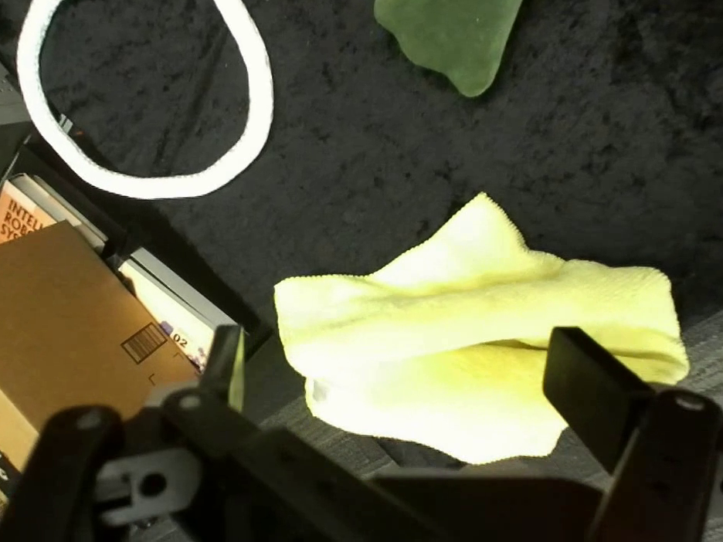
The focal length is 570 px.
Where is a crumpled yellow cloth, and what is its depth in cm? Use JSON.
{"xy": [473, 318], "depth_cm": 25.7}
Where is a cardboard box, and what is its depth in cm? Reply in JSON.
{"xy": [48, 318], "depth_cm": 75.7}
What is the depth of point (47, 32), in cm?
37.4
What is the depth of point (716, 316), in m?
0.280
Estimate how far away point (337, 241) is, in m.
0.344
